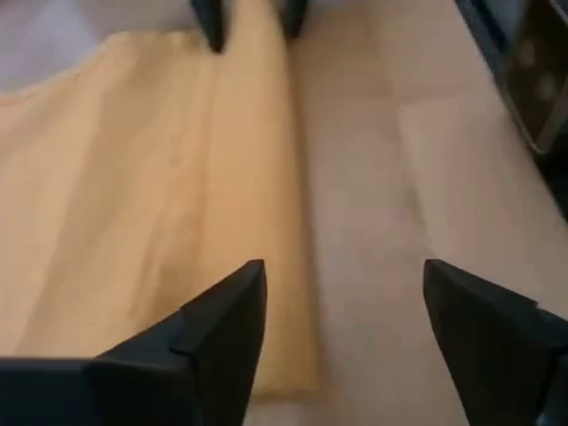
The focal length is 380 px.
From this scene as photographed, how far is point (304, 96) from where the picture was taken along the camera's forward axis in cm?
20.1

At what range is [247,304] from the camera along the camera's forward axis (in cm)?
8.5

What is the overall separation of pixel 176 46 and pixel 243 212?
0.551ft

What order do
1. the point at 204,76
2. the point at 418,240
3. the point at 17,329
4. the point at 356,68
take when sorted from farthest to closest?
1. the point at 204,76
2. the point at 356,68
3. the point at 17,329
4. the point at 418,240

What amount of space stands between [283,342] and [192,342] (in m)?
0.07

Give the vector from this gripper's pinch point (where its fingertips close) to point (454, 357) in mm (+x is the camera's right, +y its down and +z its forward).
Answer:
(22, 14, -22)

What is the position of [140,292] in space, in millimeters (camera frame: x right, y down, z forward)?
(-57, 32, 157)

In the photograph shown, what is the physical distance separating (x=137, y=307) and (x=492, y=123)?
0.16 metres

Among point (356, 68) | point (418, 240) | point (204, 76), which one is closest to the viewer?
point (418, 240)

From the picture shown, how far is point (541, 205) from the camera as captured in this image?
126 millimetres

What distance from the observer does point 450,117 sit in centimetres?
16.1

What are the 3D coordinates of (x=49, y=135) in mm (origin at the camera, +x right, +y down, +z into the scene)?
(-152, -50, 257)

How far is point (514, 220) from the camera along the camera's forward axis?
12.6 cm

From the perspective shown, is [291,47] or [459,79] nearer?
[459,79]

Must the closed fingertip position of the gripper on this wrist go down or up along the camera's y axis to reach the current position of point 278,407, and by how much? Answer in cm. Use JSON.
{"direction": "down", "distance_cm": 4.0}

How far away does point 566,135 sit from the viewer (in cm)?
11.2

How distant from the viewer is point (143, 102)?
244 mm

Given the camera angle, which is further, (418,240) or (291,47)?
(291,47)

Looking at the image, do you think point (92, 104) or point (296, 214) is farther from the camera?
point (92, 104)

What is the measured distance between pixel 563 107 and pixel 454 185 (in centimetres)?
4.4

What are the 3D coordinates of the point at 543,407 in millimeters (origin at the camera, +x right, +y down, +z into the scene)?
(41, 31, 57)

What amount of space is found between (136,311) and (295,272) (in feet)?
0.21

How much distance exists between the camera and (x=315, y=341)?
12.6 centimetres

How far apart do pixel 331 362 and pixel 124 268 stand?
0.10 m

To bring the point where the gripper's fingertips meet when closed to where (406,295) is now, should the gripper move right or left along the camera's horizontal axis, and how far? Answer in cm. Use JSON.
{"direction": "right", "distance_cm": 2.3}

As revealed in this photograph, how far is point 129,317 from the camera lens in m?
0.15

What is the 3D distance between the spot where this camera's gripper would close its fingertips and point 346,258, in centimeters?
3.1
